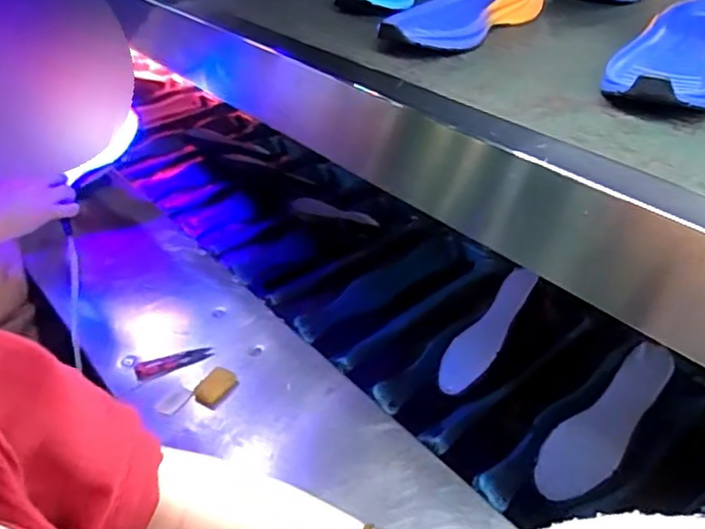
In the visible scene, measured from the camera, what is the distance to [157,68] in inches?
78.87

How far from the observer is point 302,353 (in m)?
0.91

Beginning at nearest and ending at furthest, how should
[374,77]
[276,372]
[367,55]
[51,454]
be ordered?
1. [51,454]
2. [374,77]
3. [367,55]
4. [276,372]

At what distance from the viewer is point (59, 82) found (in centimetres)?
97.1

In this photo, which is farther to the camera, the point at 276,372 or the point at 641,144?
the point at 276,372

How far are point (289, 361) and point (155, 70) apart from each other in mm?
1402

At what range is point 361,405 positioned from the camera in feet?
2.69

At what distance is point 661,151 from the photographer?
452 millimetres

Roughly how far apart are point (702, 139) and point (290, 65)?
1.290 ft

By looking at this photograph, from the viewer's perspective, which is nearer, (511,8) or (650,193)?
(650,193)

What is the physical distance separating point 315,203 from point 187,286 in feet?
0.85

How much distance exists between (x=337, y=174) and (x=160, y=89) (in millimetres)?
779

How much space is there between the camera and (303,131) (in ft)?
2.16

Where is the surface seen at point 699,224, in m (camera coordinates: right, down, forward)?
(0.207, -0.024, 0.365)

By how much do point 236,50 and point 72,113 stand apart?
1.241ft

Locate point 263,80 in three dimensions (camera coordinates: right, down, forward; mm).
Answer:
(-97, -203, 696)

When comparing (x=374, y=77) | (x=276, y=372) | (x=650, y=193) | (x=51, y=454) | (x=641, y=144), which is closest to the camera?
(x=51, y=454)

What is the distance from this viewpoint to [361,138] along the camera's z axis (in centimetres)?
59.2

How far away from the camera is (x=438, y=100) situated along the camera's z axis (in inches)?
21.19

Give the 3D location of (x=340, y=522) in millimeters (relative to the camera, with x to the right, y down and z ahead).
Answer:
(-6, 141, 363)

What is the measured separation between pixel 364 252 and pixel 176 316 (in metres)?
0.34

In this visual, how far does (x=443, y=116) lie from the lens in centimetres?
51.6
